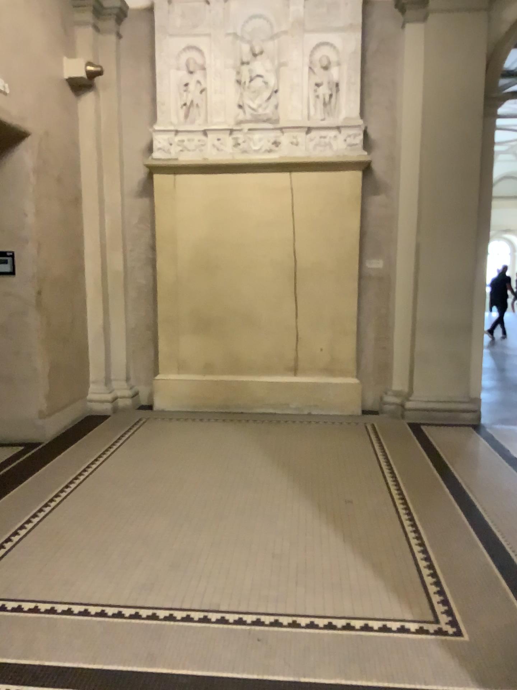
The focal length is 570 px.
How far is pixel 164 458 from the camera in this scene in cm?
462

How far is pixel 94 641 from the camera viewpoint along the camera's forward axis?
94.2 inches

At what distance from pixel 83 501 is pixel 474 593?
8.02 ft

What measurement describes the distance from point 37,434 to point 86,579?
2401 mm

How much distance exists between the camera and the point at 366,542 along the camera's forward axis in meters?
3.23

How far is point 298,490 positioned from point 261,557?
0.96 metres

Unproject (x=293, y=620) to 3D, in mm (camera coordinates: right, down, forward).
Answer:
(162, 1267, 2541)

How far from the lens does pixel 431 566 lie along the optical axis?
2.96m

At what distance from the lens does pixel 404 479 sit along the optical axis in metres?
4.14

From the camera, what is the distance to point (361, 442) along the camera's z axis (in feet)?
16.4

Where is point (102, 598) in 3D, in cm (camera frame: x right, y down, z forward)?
(-74, 124, 269)

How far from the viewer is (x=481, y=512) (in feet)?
11.9

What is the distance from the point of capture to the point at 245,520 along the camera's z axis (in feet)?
11.6

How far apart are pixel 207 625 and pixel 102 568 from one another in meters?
0.74

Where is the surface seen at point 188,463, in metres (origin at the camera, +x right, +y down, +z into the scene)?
(-0.55, 1.00, 4.51)

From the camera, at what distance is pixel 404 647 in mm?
2363
